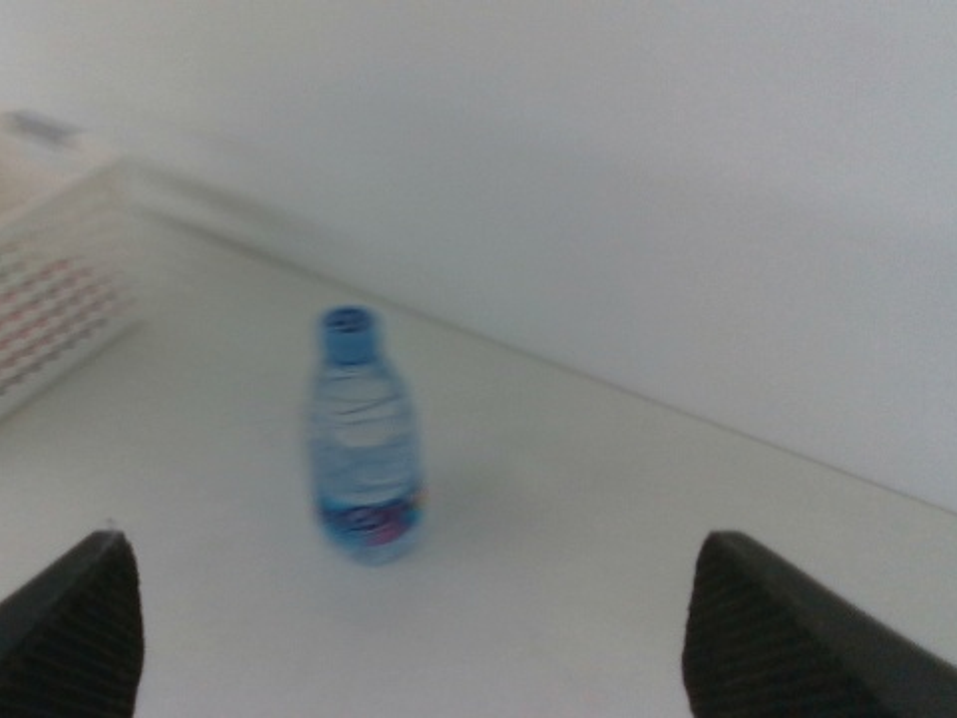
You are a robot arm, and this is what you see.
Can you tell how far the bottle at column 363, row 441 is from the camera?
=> 46.7 centimeters
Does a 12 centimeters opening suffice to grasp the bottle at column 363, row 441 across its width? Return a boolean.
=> true
